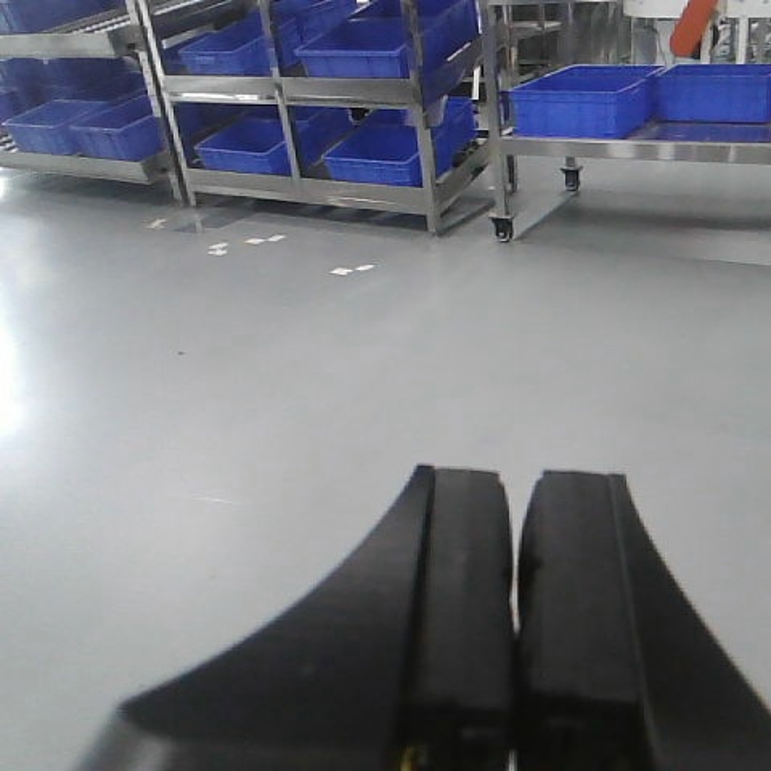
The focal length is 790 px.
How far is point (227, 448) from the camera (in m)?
1.777
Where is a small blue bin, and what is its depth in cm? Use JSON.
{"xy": [694, 92], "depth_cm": 279.3}
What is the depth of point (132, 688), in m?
1.209
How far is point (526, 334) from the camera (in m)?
2.205
